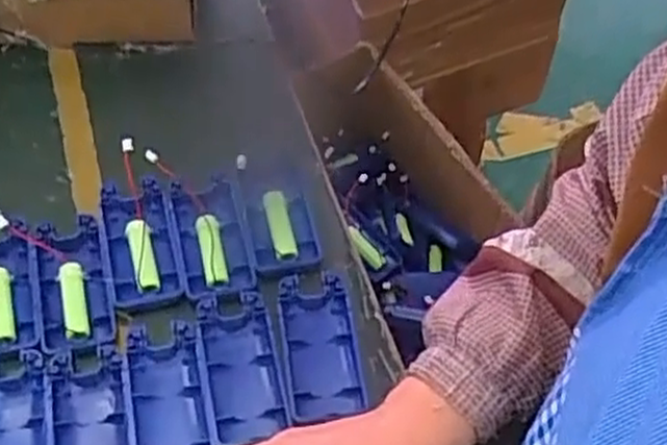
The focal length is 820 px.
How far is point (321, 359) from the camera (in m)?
0.50
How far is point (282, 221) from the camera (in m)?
0.53
